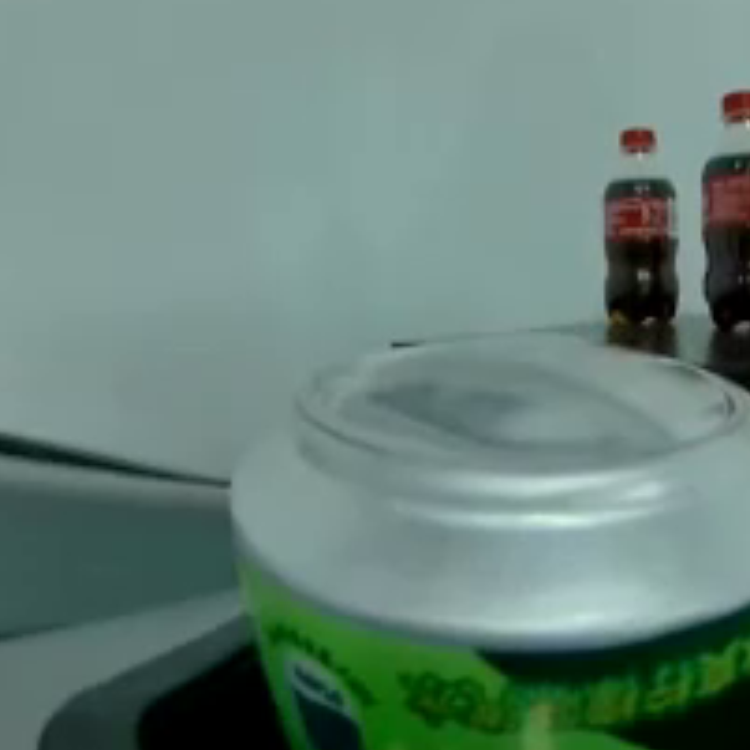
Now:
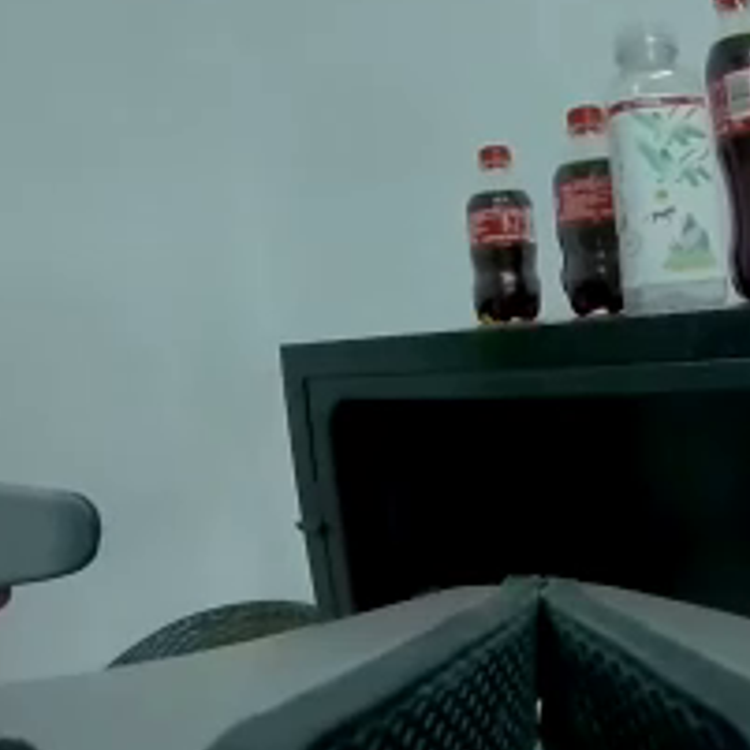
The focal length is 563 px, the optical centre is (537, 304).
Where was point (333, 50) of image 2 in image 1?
[472, 20]
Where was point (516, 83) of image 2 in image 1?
[666, 76]
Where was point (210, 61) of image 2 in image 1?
[348, 31]
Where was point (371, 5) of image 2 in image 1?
out of view
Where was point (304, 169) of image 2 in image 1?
[439, 142]
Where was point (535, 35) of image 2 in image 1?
[685, 6]
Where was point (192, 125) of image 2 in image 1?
[330, 94]
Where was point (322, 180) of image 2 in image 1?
[458, 155]
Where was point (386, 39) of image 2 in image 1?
[526, 9]
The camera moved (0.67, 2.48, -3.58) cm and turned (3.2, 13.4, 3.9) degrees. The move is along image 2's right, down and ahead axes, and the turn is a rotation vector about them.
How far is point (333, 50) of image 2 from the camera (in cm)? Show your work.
In image 1: (472, 20)
Lens distortion: too large to triangulate
Estimated depth: about 78.6 cm
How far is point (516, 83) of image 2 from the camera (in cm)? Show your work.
In image 1: (666, 76)
Lens distortion: too large to triangulate
Estimated depth: about 69.1 cm
